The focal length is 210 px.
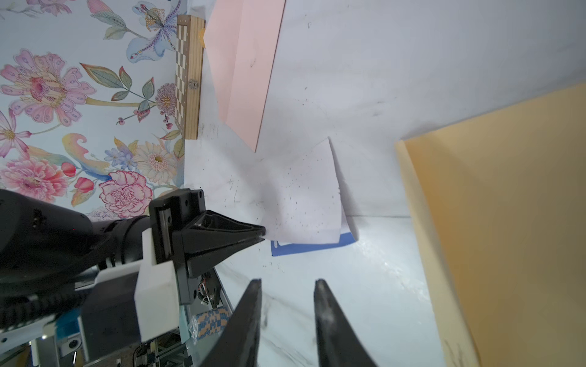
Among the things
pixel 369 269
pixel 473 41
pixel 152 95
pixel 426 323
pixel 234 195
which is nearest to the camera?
pixel 473 41

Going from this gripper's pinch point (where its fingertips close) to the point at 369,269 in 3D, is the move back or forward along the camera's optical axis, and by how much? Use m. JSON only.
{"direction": "forward", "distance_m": 0.058}

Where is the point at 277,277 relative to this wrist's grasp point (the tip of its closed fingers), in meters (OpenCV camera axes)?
(-0.012, 0.067, 0.158)

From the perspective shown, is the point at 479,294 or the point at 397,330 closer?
the point at 479,294

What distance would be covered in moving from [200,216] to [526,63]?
25.1 centimetres

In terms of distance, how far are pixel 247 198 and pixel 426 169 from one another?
234 millimetres

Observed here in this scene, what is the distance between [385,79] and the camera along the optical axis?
0.444ft

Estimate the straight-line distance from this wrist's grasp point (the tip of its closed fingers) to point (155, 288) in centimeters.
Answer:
8.4

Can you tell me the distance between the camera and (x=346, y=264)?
16.9cm

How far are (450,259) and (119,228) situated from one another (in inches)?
10.90

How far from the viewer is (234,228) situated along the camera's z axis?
22.9cm

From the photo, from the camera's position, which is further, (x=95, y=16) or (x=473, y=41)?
(x=95, y=16)

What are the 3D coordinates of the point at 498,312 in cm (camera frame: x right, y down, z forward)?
(10.3, 6.2, 10.0)

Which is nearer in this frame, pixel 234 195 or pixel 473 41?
pixel 473 41

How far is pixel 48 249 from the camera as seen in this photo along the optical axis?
0.151m

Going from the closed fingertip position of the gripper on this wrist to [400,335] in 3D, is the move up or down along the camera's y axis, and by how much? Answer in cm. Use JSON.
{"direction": "down", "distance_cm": 5.0}

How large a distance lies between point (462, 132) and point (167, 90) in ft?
2.335

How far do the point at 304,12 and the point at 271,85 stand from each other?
2.91 inches

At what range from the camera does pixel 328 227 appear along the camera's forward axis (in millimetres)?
182

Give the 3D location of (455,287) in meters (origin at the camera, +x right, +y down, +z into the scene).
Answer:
(0.093, 0.057, 0.113)

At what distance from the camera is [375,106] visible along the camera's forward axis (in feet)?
0.465

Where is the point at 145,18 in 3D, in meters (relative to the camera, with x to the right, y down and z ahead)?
(-0.368, -0.381, 0.532)

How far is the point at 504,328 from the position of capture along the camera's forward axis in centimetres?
9.8

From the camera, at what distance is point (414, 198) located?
0.412ft

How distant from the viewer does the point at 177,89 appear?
527mm

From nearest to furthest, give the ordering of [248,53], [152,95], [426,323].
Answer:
[426,323], [248,53], [152,95]

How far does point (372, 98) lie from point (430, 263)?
10.4 centimetres
